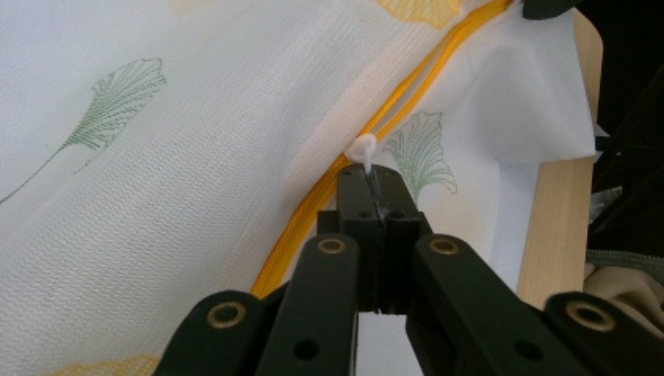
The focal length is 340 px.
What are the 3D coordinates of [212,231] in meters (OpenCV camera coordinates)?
(-0.033, 0.012, 0.092)

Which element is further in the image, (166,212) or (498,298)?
(166,212)

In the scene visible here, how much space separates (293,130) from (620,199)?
1490mm

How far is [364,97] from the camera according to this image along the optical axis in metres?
0.112

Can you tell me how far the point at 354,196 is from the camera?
0.091 meters

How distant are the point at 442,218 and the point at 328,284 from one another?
115 millimetres

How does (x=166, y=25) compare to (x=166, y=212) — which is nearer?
(x=166, y=212)

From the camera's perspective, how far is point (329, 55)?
10.3cm

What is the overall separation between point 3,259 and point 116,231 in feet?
0.072

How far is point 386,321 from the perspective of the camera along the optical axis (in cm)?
13.0

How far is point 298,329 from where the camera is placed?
0.170 ft

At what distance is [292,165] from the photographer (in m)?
0.103

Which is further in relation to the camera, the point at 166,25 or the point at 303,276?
the point at 166,25

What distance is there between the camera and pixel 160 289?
0.085 meters

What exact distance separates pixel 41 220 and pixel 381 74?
10.4 cm

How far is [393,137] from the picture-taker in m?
0.143

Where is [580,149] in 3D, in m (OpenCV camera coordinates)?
(0.123, -0.019, 0.167)

